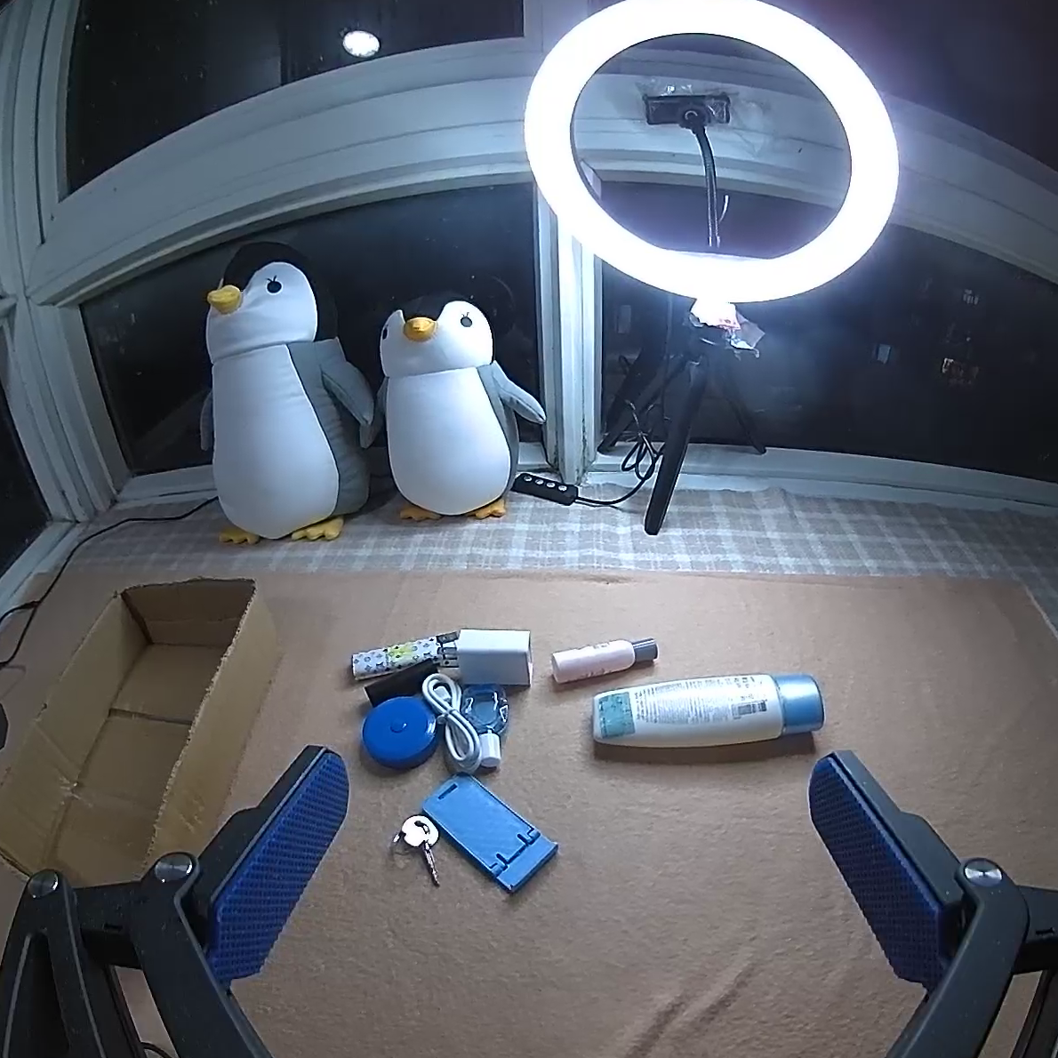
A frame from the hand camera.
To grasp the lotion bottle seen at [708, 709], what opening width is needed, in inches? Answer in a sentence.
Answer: To grasp the lotion bottle seen at [708, 709], the gripper must open about 1.7 in.
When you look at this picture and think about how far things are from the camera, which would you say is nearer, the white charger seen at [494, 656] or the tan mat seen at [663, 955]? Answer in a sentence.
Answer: Looking at the white charger seen at [494, 656] and the tan mat seen at [663, 955], the camera sits closer to the tan mat.
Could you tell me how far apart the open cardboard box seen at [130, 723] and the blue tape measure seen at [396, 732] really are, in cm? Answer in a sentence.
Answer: The distance from the open cardboard box seen at [130, 723] to the blue tape measure seen at [396, 732] is 24.3 cm.
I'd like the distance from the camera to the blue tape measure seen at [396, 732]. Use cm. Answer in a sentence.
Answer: The camera sees the blue tape measure seen at [396, 732] at a depth of 32.3 cm.
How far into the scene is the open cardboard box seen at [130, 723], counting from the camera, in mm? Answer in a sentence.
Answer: In camera coordinates, the open cardboard box seen at [130, 723] has a depth of 320 mm.
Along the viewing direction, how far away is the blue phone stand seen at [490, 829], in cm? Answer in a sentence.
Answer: The z-distance from the camera to the blue phone stand seen at [490, 829] is 28.4 cm.
